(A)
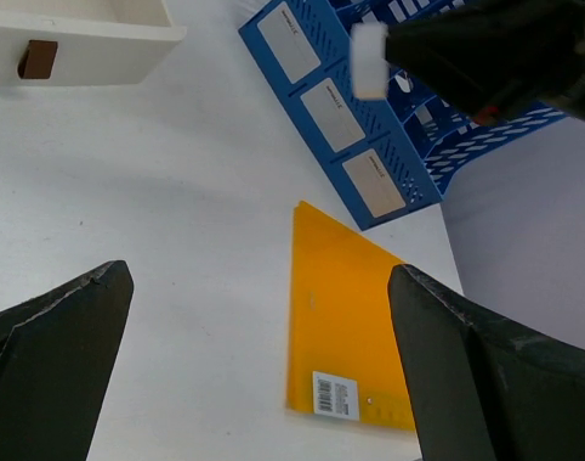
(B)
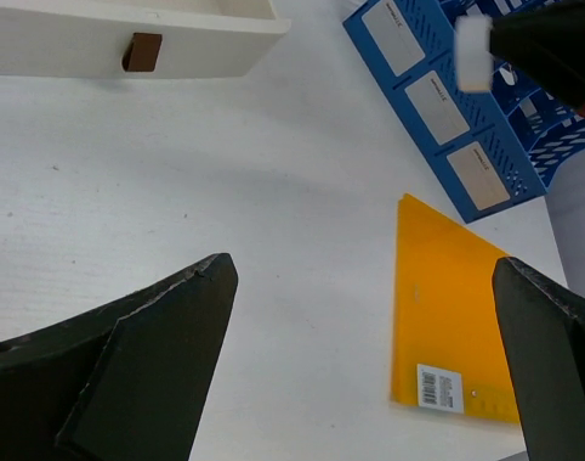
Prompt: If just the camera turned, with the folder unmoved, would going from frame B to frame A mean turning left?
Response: No

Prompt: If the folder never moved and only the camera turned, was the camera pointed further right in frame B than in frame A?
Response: No

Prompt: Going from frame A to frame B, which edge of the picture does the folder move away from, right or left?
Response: Left

